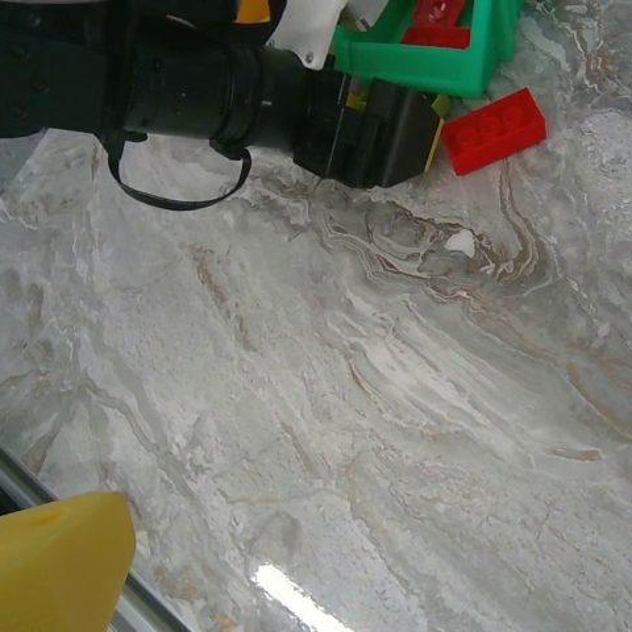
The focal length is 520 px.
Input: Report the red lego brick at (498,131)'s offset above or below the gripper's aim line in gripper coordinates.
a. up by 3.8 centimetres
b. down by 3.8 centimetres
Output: a
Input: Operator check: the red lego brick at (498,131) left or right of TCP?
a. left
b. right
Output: b
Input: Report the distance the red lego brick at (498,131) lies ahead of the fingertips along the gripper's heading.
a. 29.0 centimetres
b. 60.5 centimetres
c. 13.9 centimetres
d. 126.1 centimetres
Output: a
